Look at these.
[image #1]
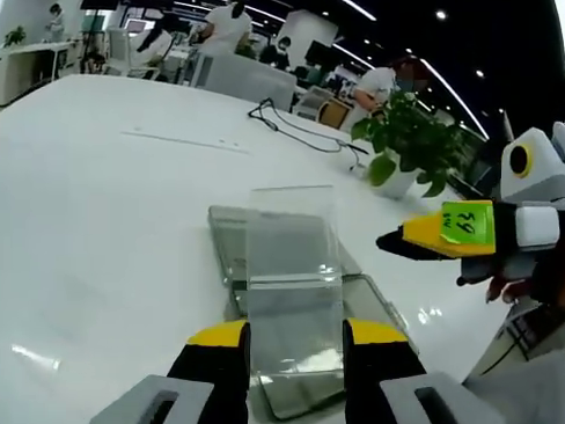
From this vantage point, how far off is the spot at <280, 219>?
0.144 metres.
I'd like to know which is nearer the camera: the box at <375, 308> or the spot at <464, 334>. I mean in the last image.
The box at <375, 308>.
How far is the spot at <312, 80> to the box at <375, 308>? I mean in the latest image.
3.973 metres.
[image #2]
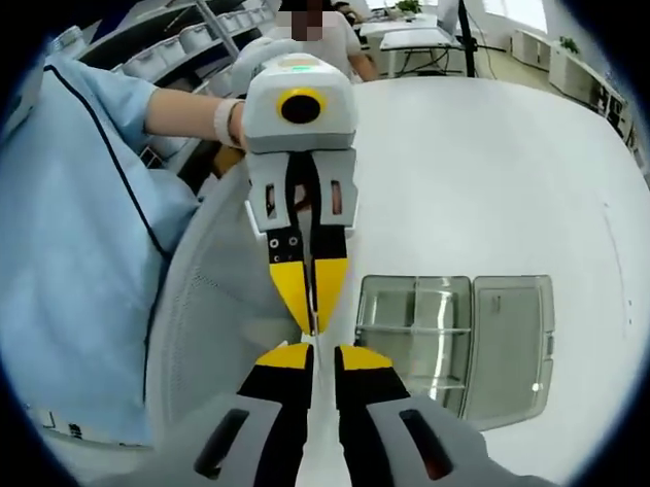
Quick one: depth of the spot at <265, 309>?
0.285 metres.
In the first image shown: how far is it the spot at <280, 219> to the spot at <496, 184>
2.196 metres.
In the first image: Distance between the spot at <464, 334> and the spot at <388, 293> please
0.182 metres.
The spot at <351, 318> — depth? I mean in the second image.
0.250 metres.
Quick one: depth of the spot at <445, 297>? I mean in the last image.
0.217 metres.
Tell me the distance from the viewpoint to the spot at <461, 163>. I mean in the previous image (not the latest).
0.546 metres.
